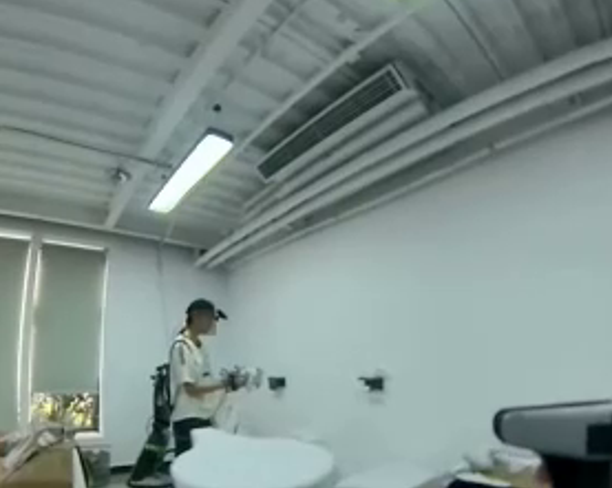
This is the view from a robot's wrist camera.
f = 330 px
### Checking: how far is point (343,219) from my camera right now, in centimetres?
355.3

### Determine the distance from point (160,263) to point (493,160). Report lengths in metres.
3.921

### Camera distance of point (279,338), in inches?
147.7

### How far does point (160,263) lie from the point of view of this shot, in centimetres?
426.5

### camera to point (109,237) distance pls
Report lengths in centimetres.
388.9

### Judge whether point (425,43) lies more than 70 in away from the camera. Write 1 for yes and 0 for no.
1

